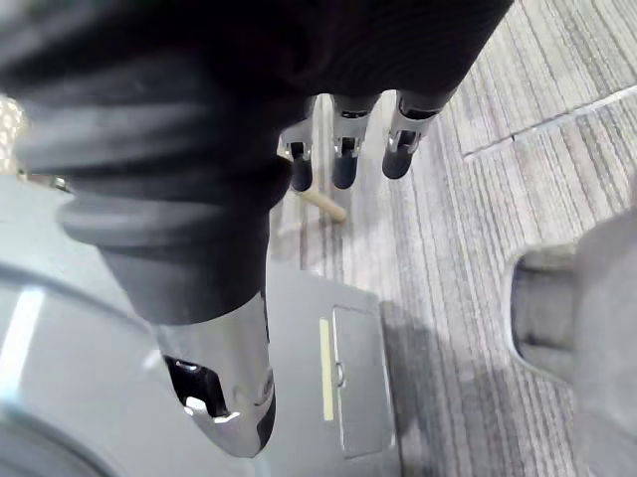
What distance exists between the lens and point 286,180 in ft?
0.21

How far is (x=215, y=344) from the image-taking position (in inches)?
2.71

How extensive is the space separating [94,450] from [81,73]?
223 millimetres

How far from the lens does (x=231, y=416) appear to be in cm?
8.0

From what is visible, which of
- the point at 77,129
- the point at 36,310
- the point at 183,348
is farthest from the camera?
the point at 36,310

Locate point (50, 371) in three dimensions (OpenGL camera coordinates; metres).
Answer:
(-0.154, -0.072, -0.175)

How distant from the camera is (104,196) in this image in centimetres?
5.4

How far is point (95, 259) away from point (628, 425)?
0.36m

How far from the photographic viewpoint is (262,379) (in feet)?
0.27

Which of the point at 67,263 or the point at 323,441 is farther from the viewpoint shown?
the point at 323,441

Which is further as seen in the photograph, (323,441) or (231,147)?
(323,441)

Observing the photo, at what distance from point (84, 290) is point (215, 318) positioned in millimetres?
188

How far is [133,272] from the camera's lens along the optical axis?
0.06 m

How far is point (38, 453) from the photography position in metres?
0.16

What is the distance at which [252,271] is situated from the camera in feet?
0.22

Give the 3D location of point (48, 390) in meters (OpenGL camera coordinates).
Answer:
(-0.153, -0.082, -0.172)

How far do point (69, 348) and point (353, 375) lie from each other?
0.884ft
